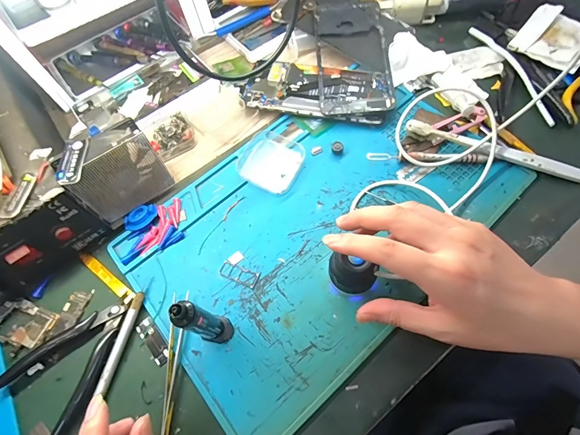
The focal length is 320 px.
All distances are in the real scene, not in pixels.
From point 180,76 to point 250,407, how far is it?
40.3 cm

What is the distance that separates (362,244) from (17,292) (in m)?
0.332

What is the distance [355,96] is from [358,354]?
28.0cm

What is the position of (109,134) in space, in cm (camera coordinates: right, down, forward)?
(-16.3, -7.5, 29.1)

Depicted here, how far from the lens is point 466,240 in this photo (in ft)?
0.719

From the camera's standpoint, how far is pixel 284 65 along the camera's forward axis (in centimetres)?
40.9

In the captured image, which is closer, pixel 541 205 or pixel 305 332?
pixel 305 332

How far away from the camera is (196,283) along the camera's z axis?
1.022ft

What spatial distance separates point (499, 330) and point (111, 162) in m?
0.332

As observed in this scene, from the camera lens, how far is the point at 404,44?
40.1cm

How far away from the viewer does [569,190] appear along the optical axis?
0.322m

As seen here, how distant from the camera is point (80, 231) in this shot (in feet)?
1.007

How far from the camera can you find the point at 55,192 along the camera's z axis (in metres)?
0.266

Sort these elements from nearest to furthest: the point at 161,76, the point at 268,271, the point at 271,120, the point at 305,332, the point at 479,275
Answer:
the point at 479,275 → the point at 305,332 → the point at 268,271 → the point at 271,120 → the point at 161,76

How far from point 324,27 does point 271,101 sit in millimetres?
133

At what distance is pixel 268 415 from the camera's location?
0.257m

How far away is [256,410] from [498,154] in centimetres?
33.5

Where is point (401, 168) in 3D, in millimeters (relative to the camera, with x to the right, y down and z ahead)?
(120, -53, 347)

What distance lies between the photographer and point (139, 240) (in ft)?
1.086

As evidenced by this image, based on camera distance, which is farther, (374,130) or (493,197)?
(374,130)

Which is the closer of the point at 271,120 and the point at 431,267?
the point at 431,267

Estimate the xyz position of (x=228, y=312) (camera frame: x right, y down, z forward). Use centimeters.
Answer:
(-5.7, 8.7, 29.6)

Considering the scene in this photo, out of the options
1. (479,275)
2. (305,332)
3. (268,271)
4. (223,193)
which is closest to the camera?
(479,275)
